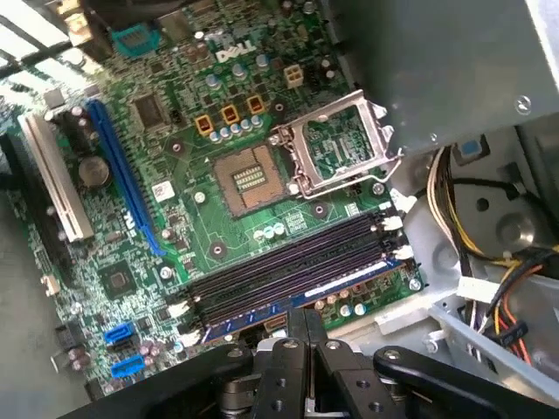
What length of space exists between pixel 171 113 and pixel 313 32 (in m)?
0.109

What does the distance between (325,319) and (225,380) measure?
15.0cm

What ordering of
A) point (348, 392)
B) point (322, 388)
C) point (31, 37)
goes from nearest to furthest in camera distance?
point (348, 392) → point (322, 388) → point (31, 37)

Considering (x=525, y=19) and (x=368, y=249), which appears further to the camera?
(x=368, y=249)

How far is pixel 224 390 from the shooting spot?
10.0cm

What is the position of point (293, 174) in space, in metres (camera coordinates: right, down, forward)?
(0.009, -0.027, 0.235)

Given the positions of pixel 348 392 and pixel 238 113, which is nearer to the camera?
pixel 348 392

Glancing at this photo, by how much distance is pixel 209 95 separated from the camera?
0.232m

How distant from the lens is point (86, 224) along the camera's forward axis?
230mm

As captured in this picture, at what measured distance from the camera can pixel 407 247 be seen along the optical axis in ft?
0.730

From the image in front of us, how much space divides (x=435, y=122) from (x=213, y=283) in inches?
6.45

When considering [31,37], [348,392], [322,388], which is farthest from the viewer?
[31,37]

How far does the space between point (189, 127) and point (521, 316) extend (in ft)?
0.828

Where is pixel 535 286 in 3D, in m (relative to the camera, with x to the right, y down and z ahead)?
(0.148, 0.042, 0.197)

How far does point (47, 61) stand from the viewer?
0.228 meters

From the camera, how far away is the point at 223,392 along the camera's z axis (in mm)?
100

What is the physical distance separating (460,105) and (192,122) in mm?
163

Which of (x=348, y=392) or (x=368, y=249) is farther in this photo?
(x=368, y=249)

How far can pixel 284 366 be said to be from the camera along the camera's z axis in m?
0.099

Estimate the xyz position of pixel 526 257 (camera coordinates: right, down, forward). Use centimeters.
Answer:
(14.6, 2.6, 20.3)

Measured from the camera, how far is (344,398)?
3.34 inches

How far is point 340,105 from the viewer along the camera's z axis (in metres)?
0.215

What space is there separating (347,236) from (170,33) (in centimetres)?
17.4
